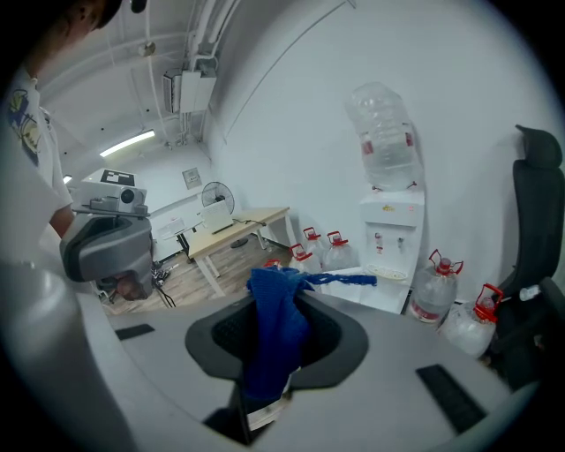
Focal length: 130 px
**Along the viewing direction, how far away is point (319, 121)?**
0.85 metres.

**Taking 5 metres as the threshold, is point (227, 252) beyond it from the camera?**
No.

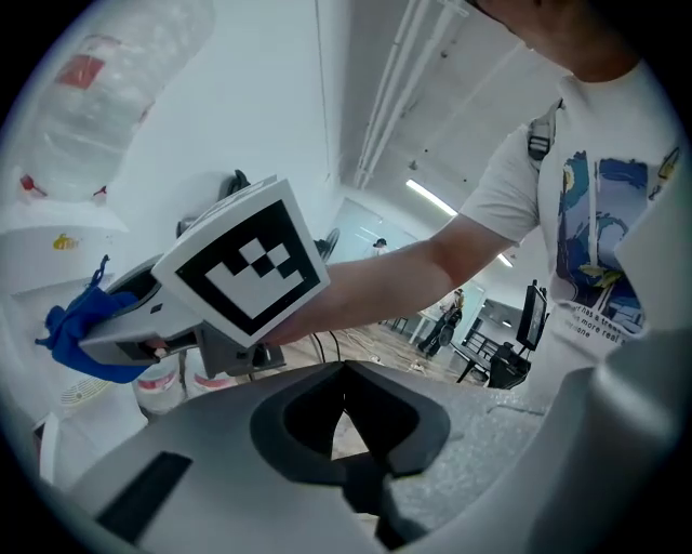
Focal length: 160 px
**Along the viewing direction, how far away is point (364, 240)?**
3.76 metres.

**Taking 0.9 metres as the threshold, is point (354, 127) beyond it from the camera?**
Yes.

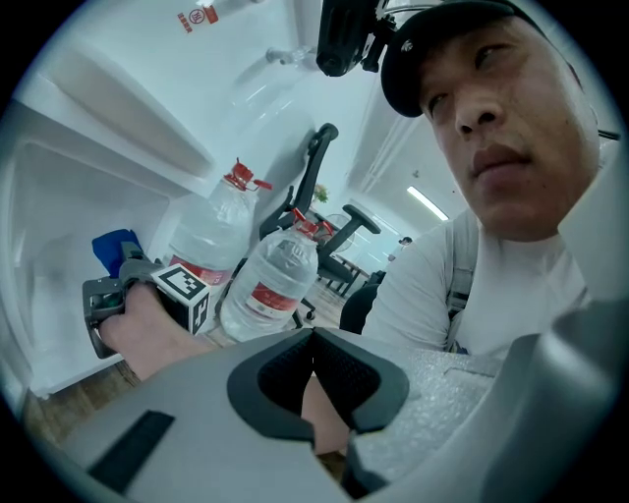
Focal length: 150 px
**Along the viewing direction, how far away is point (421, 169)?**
2.40 metres.

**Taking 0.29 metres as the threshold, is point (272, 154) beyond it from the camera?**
Yes.

